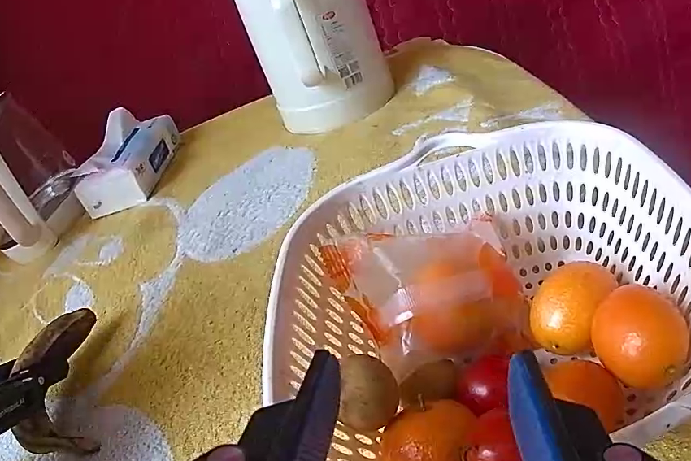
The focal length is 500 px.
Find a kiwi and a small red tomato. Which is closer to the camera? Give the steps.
Kiwi: at (368, 390), depth ~ 17.1 cm
Small red tomato: at (490, 450), depth ~ 15.0 cm
Comparison: 15.0 < 17.1
Answer: small red tomato
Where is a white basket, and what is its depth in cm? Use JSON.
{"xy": [567, 189], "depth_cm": 24.3}
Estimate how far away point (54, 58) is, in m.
0.78
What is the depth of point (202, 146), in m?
0.54
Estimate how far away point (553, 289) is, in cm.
20.3
